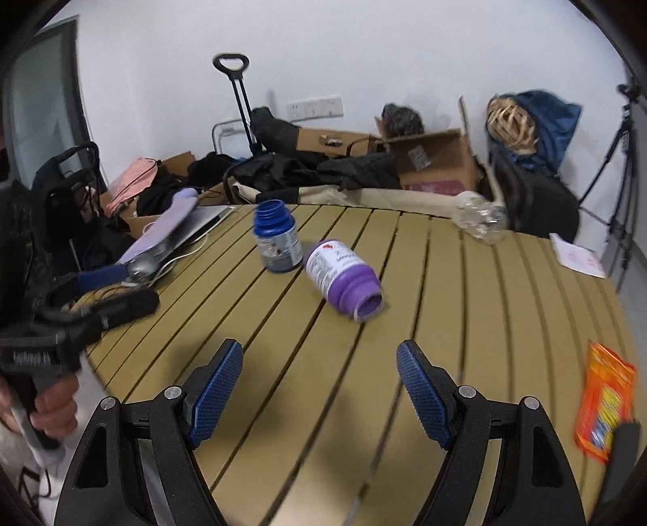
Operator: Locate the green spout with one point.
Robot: can't see any green spout
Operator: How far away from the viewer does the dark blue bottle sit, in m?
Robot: 0.338 m
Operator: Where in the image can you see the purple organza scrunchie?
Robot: not in the image
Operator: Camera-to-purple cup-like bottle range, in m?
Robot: 0.262 m
